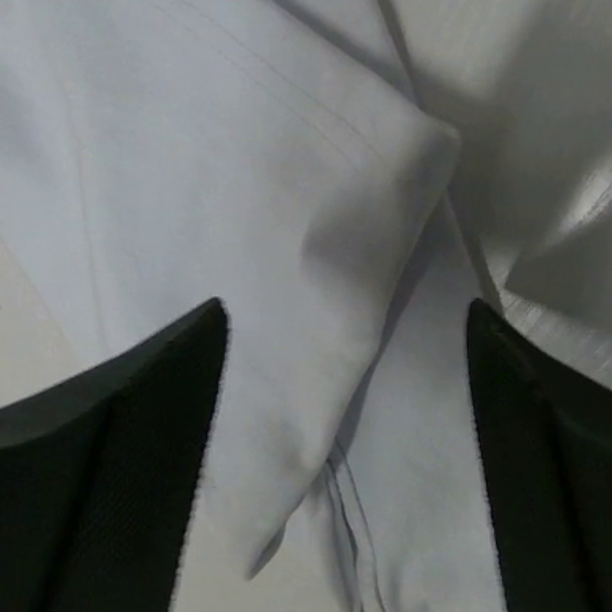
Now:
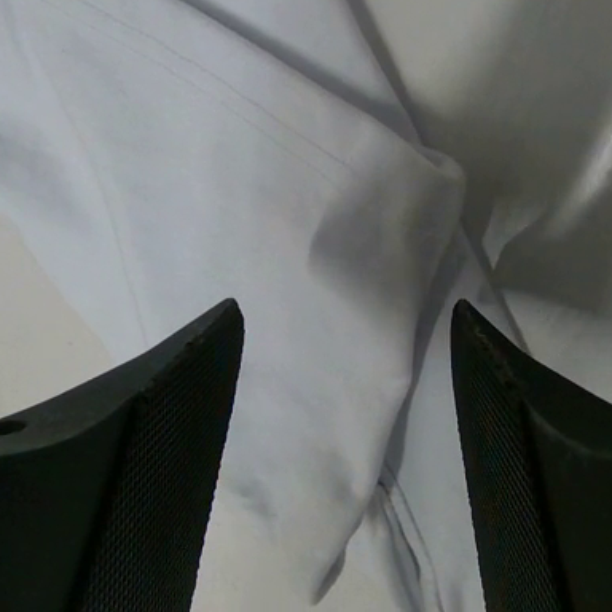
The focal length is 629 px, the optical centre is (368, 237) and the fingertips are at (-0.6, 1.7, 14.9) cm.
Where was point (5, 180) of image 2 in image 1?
out of view
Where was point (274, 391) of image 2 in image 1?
[236, 360]
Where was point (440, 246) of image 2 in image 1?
[428, 207]
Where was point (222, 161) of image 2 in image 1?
[209, 111]
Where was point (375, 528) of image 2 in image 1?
[316, 506]
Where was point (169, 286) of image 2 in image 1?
[135, 241]
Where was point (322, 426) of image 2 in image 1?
[280, 395]
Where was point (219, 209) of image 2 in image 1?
[199, 163]
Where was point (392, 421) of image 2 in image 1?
[353, 390]
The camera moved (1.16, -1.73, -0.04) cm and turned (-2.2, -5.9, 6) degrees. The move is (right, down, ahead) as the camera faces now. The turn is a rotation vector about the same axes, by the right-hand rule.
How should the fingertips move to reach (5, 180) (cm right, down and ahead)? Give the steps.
Same point in image 1: out of view, so can't triangulate
Depth by eye ≈ 23.8 cm
Right of the camera ≈ -13.9 cm
Down from the camera ≈ -2.2 cm
Offset = (right, down, depth) - fingertips = (-13.9, -2.2, 23.8) - (-0.6, 1.7, 14.9) = (-13.3, -3.9, 8.9) cm
Would the fingertips close on that exact spot? no
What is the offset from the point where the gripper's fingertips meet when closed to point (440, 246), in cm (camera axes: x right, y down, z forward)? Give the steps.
Same point in image 1: (428, 207)
Lens distortion: small
Corrected for the turn = (428, 207) rotated by (2.2, 5.9, -6) degrees = (490, 172)
Shift in y = 172 - 246 = -74 px
Pixels from centre = 172 - 237 = -65 px
Depth = (focal length * move down - pixels from centre * move ahead) / shift = (629 * (-1.73) - (-65) * (-0.04)) / (-74) = (-1088.17 - 2.6) / (-74) = -1090.77 / (-74) = 14.7 cm
Right of the camera = (x - centre x) * depth / focal length = (440 - 368) * 14.7 / 629 = 1.7 cm
Down from the camera = (y - centre y) * depth / focal length = (246 - 237) * 14.7 / 629 = 0.2 cm
Offset = (right, down, depth) - fingertips = (1.7, 0.2, 14.7) - (-0.6, 1.7, 14.9) = (2.3, -1.5, -0.2) cm
Would the fingertips close on that exact spot? maybe
